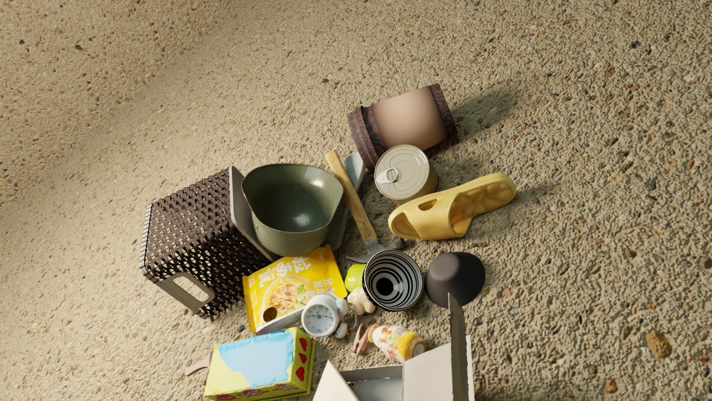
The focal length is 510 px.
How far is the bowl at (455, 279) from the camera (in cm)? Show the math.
Edge pixels: (425, 279), (484, 279)
Real span across the view ~ 11.4 cm
Span in pixels = 484 - 425 = 59 px
Distance = focal length * real span / span in pixels = 510 * 11.4 / 59 = 98.5 cm
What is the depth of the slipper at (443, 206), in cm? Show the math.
Edge pixels: (391, 231), (516, 190)
Real span across the view ~ 26.4 cm
Span in pixels = sqrt((516 - 391)**2 + (231 - 190)**2) = 132 px
Distance = focal length * real span / span in pixels = 510 * 26.4 / 132 = 102.0 cm
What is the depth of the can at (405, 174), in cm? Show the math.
Edge pixels: (376, 186), (432, 165)
Real span across the view ~ 13.6 cm
Span in pixels = sqrt((432 - 376)**2 + (186 - 165)**2) = 60 px
Distance = focal length * real span / span in pixels = 510 * 13.6 / 60 = 115.6 cm
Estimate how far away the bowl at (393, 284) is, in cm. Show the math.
Edge pixels: (362, 280), (423, 280)
Real span across the view ~ 12.2 cm
Span in pixels = 423 - 362 = 61 px
Distance = focal length * real span / span in pixels = 510 * 12.2 / 61 = 102.0 cm
